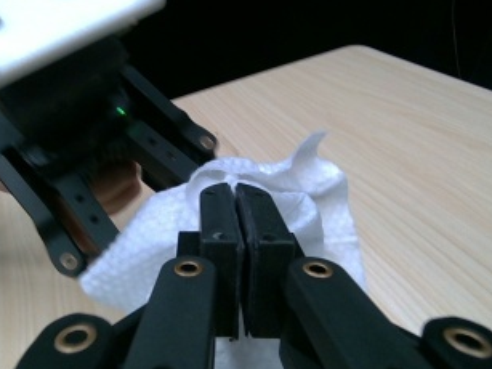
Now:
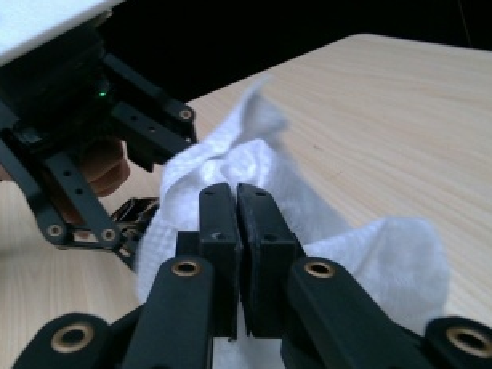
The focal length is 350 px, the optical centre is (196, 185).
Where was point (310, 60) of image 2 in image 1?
[309, 67]
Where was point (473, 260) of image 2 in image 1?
[435, 286]
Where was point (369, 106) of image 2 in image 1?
[361, 126]
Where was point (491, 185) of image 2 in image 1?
[458, 219]
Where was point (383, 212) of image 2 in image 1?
[365, 234]
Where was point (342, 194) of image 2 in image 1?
hidden
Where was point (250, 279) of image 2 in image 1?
on the gripper
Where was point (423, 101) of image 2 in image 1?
[410, 128]
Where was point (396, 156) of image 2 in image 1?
[381, 180]
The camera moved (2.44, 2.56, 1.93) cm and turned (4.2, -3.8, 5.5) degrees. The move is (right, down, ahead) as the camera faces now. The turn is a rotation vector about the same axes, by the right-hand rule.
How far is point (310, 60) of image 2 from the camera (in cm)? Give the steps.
Same point in image 1: (309, 67)
Lens distortion: small
Without the rotation = (309, 67) rotated by (-4.2, 3.8, -5.5) degrees = (322, 81)
Parallax in y = 81 - 60 = 21 px
Pixels from centre = 81 - 185 = -104 px
Depth = (focal length * move down - pixels from centre * move ahead) / parallax = (350 * 2.56 - (-104) * 1.93) / 21 = (896 - (-200.72)) / 21 = 1096.72 / 21 = 52.2 cm
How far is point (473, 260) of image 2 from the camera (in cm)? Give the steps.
Same point in image 1: (435, 286)
Lens distortion: small
Without the rotation = (435, 286) rotated by (-4.2, 3.8, -5.5) degrees = (487, 294)
Parallax in y = 294 - 260 = 34 px
Pixels from centre = 294 - 185 = 109 px
Depth = (focal length * move down - pixels from centre * move ahead) / parallax = (350 * 2.56 - 109 * 1.93) / 34 = (896 - 210.37) / 34 = 685.63 / 34 = 20.2 cm
